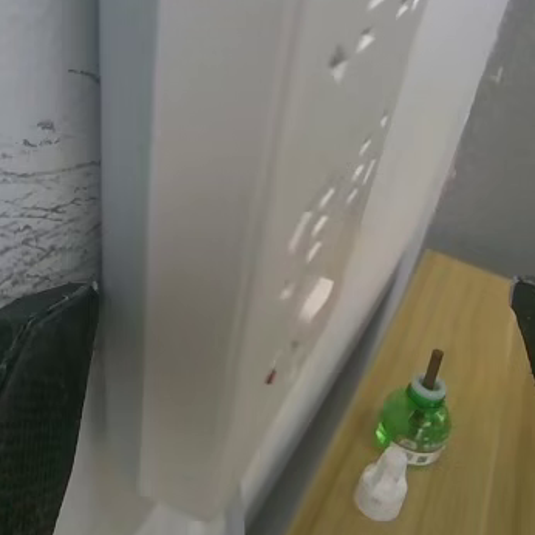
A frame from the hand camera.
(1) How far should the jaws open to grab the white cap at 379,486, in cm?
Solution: Something like 2.4 centimetres.
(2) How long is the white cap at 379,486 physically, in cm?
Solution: Maybe 3.9 centimetres.
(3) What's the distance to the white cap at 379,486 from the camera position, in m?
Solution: Somewhere near 0.320 metres.
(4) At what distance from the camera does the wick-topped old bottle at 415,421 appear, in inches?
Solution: Its depth is about 14.0 inches.
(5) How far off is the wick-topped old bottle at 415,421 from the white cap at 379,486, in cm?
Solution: approx 5.2 centimetres
